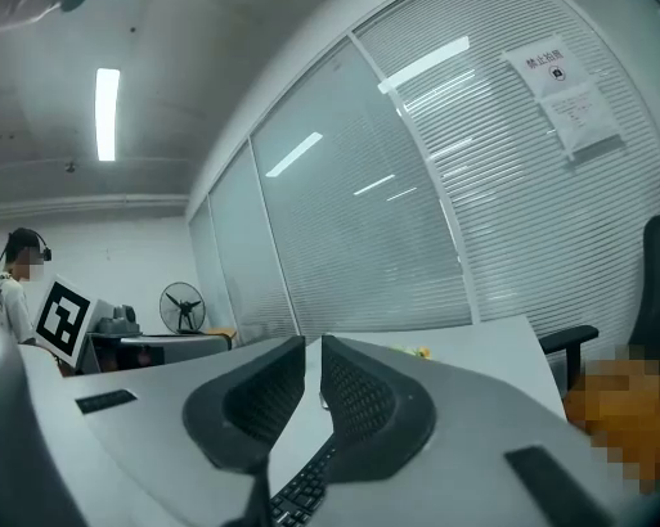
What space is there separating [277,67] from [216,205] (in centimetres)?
146.9

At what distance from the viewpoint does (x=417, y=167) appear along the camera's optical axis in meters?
0.727

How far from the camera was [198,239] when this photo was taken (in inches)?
92.71

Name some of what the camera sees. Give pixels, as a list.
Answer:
- keyboard (296,503)

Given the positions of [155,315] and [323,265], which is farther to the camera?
[155,315]

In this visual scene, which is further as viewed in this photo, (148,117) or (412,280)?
(148,117)

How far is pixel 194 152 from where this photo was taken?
207.6 centimetres

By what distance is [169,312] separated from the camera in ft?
6.935

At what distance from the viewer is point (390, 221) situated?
33.43 inches

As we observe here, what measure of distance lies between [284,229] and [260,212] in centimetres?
31.0

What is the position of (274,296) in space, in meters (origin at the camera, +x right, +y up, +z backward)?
(-0.423, -0.259, -1.465)

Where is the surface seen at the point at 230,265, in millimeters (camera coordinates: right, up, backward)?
(-1007, -34, -1842)

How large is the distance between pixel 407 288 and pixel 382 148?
64.8cm

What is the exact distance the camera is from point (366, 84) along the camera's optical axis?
2.427 feet

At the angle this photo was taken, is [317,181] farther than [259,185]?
No

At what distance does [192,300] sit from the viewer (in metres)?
2.262

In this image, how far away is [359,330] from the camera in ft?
3.477

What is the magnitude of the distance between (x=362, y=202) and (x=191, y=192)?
2.664 meters
